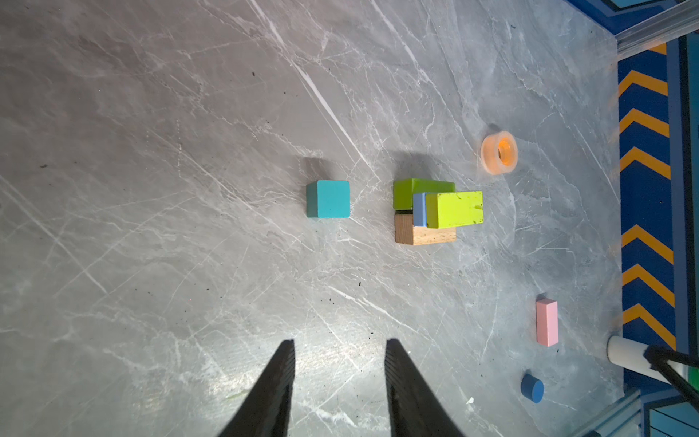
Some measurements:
Input: How much more forward travel do the fingers need to be level with the lime green brick at (455, 210) in cm? Answer in JSON.
Output: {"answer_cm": 13.9}
Input: am i left of the light blue cube at (418, 197)
Answer in JSON.
Output: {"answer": true}
Input: What's the left-right, up-down, front-back correction to get the jaws on the teal cube at (326, 193) in cm? Answer in JSON. Count right and up and forward as positive.
Output: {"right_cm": -1.0, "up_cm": 1.1, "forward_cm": 12.7}
Input: Tell me the along-axis distance from the gripper's tips to the pink brick at (547, 307). [cm] Answer in JSON.
Output: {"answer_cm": 20.4}
Input: What's the left-right separation from the fingertips to the pink brick at (547, 307) in cm? Answer in JSON. Count right as positive.
Output: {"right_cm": 31.4}
Input: Estimate the left/right move needed to align the gripper with the lime green brick at (455, 210). [cm] Answer in JSON. Positive means right.
Output: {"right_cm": 10.7}
